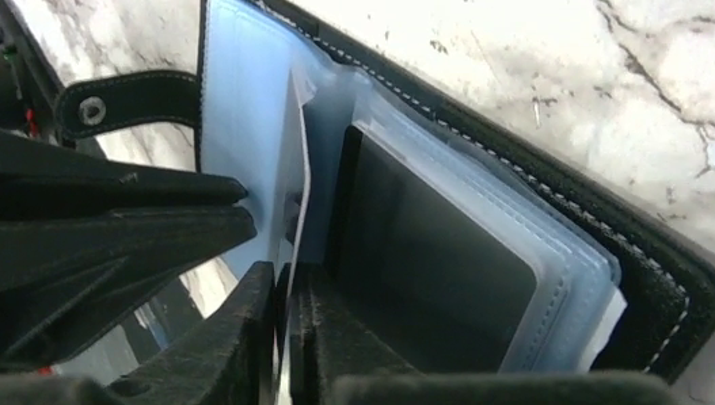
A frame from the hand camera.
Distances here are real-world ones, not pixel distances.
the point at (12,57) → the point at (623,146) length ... 43.8 cm
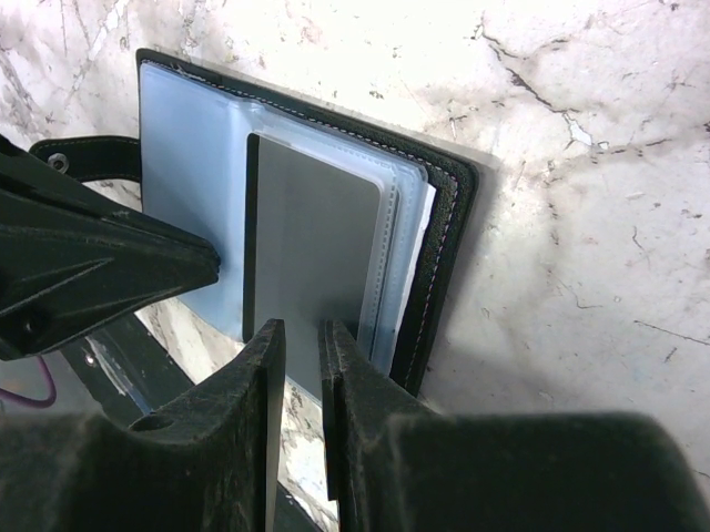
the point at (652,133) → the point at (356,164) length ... 6.8 cm
